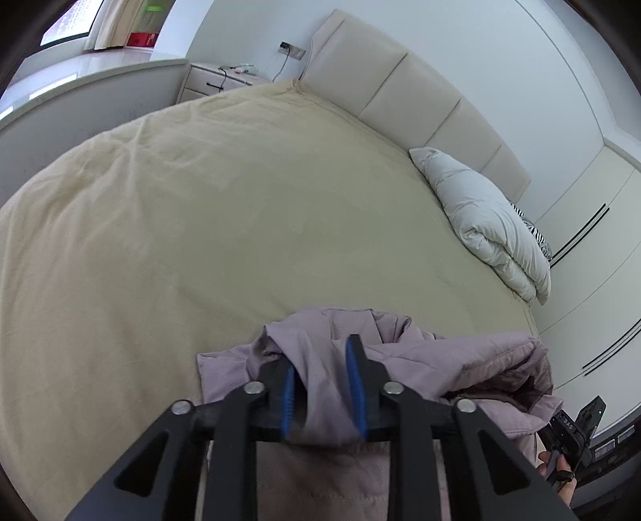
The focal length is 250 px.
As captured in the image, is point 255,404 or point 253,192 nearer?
point 255,404

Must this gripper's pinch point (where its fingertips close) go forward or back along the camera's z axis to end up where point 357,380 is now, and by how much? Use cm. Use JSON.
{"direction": "back", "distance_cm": 4.7}

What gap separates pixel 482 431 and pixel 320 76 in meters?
1.703

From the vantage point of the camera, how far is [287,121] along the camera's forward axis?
61.5 cm

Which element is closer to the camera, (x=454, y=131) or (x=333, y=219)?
(x=333, y=219)

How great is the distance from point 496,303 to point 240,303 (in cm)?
82.1

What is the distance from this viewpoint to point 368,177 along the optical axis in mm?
651

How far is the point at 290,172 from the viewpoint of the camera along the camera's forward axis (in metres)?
0.422

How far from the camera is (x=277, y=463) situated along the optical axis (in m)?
0.119

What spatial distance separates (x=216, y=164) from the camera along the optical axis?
0.321 meters

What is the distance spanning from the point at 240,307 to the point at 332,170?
43.7 centimetres

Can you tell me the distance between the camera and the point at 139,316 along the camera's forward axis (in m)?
0.154

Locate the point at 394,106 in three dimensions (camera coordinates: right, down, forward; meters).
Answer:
(0.450, -1.069, 1.206)

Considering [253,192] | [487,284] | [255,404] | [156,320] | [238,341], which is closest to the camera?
[255,404]

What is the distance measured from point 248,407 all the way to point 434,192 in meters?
1.323

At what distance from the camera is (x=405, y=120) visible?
1.249 metres

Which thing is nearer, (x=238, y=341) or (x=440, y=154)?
(x=238, y=341)

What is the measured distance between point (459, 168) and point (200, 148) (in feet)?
3.728

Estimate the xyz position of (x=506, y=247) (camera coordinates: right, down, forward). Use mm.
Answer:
(754, -127, 791)

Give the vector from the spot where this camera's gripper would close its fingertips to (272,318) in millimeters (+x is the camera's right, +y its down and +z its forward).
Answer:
(-46, 3, 95)

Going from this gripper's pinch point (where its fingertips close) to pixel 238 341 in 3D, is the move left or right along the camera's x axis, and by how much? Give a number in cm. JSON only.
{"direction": "left", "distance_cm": 7.0}

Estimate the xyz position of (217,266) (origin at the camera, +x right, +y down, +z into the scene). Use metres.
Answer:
(-0.102, -0.012, 0.226)

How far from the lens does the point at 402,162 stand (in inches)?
45.09

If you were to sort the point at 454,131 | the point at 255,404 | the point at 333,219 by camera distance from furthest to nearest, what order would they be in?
the point at 454,131, the point at 333,219, the point at 255,404

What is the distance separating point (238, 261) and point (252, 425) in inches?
7.94

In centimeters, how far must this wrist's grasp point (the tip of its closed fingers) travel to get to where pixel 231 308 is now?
11.2

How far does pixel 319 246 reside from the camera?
0.332 m
